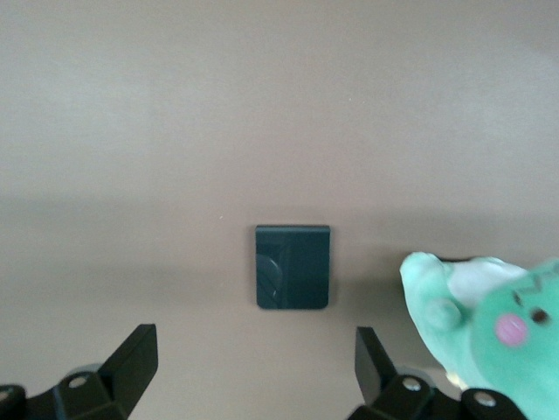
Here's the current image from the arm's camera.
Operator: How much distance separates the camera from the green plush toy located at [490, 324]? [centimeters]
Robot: 20.6
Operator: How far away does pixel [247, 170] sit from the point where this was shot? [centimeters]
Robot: 32.4
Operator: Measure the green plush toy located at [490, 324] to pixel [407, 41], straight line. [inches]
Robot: 9.5
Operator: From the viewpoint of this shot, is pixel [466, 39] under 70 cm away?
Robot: yes
